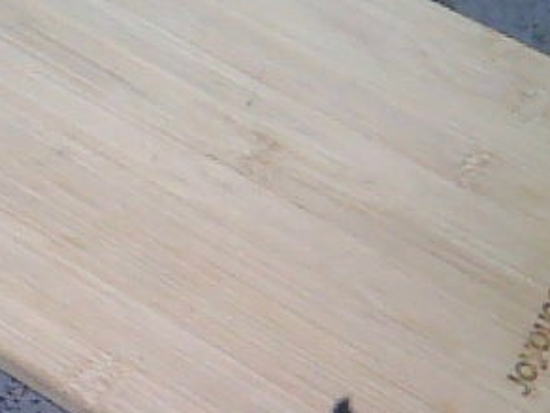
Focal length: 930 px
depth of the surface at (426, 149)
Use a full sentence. Measured from the camera, the surface at (426, 149) is 0.376 meters away.
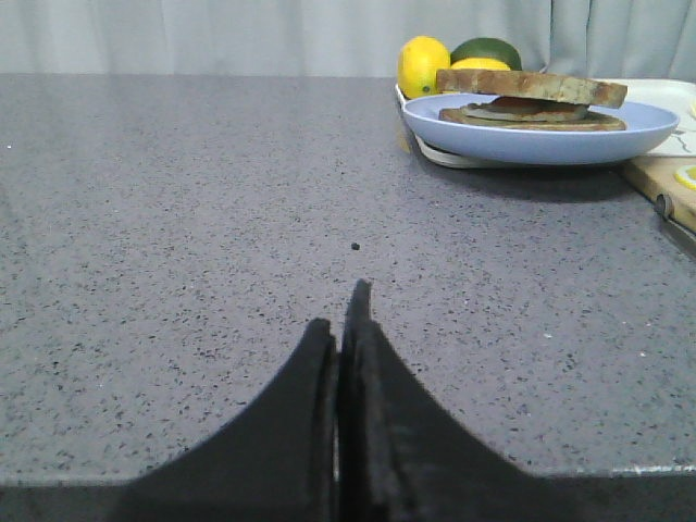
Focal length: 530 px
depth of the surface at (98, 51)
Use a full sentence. Measured from the camera, the surface at (98, 51) is 0.729 meters away.
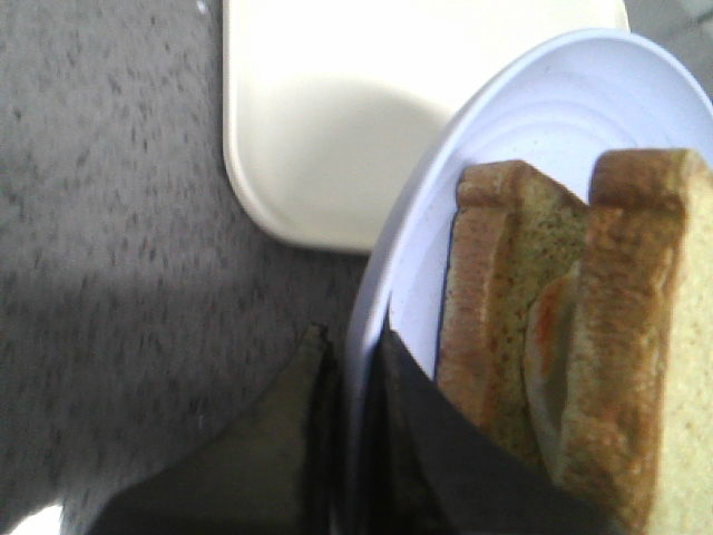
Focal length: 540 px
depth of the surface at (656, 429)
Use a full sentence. Measured from the camera, the surface at (656, 429) is 0.114 meters away.
